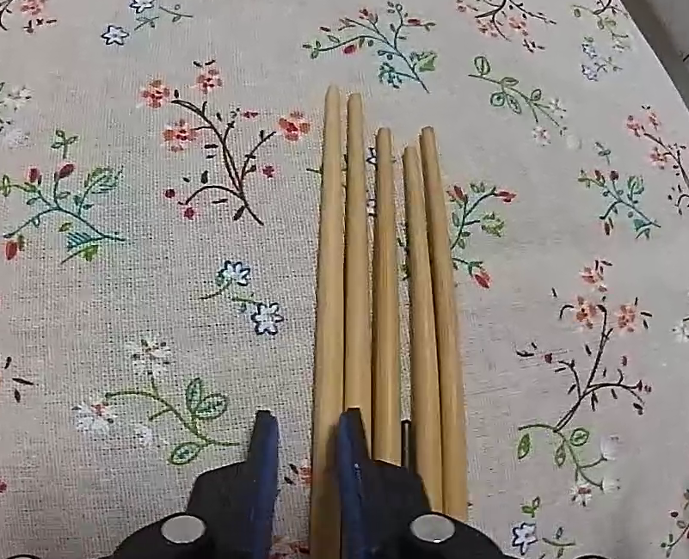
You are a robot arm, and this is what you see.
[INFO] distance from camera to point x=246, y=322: 137 mm
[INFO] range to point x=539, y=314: 162 mm
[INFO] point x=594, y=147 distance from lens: 198 mm
